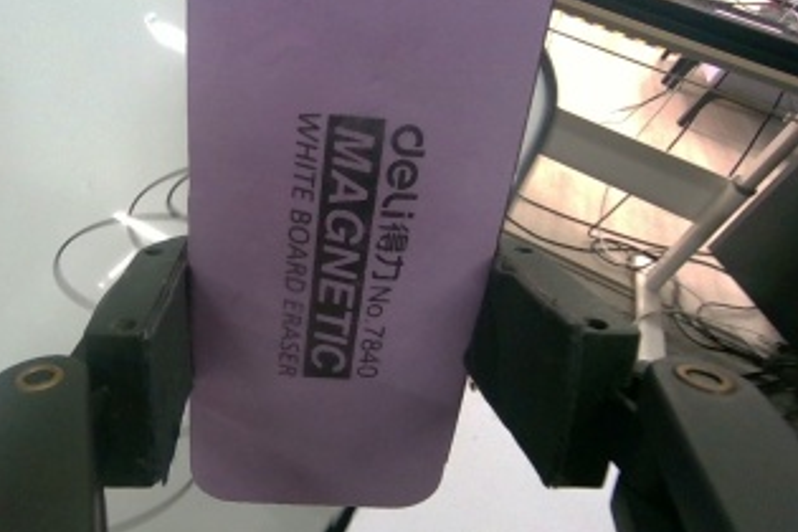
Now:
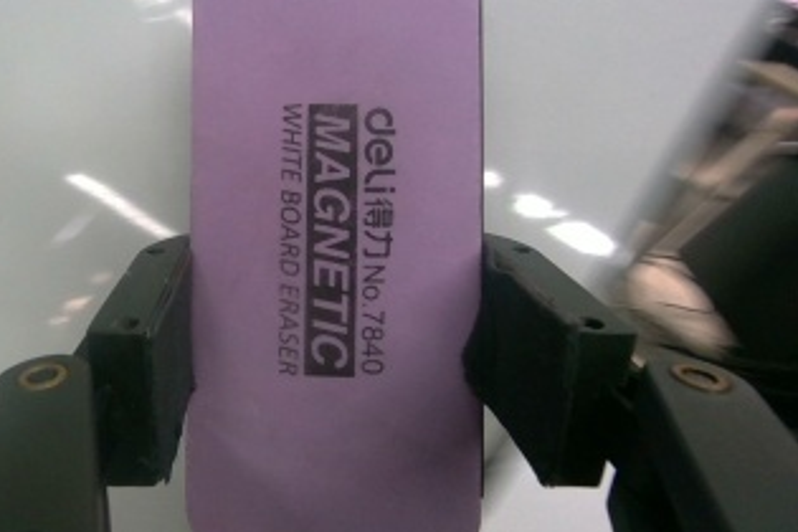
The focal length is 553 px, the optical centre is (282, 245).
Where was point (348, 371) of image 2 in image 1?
moved
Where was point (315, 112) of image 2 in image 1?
moved
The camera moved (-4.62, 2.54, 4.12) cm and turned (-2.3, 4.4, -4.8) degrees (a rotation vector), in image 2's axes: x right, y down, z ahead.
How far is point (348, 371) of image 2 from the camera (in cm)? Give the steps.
In image 1: it moved, so can't triangulate
Estimated depth ≈ 9.6 cm
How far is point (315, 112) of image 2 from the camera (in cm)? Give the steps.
In image 1: it moved, so can't triangulate
Estimated depth ≈ 9.4 cm
